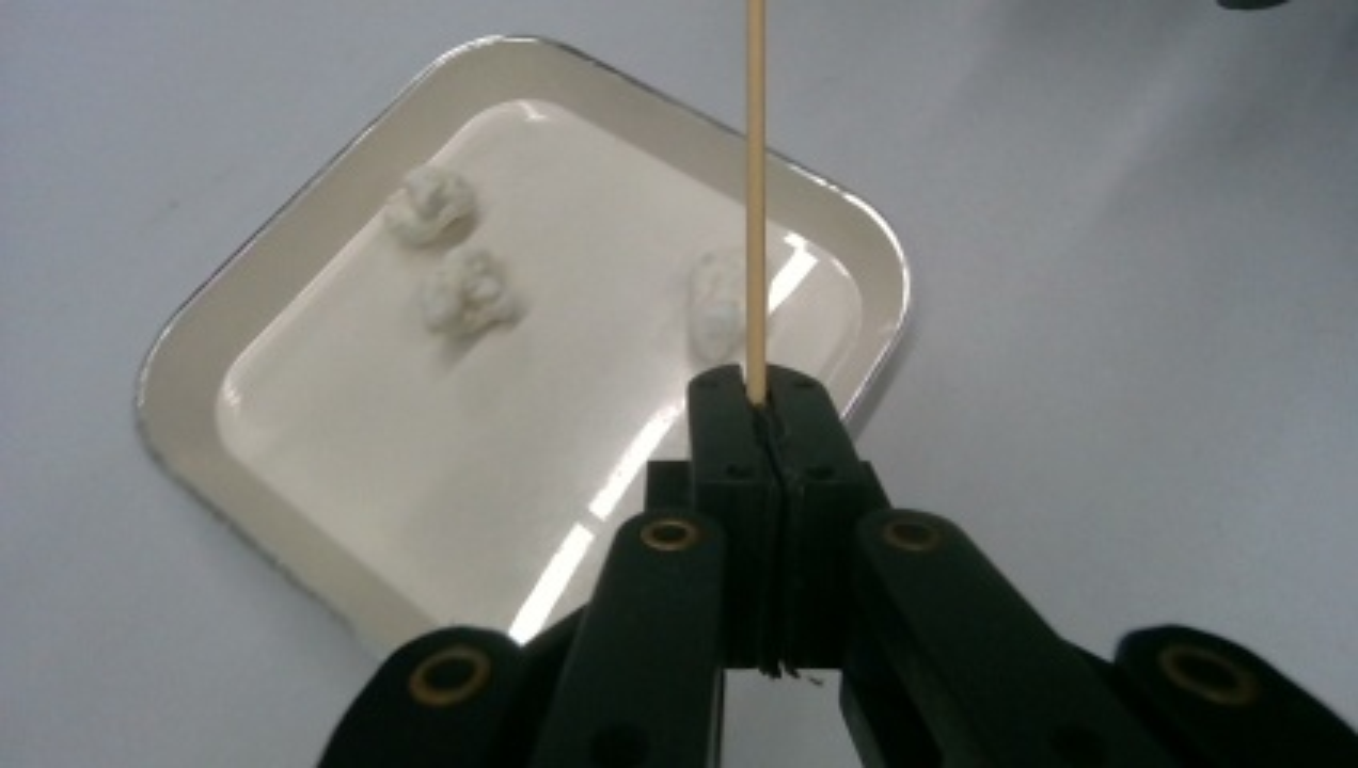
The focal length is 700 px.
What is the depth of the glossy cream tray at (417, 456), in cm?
17.2
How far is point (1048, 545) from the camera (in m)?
0.161
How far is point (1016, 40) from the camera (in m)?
0.217
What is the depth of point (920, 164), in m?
0.201
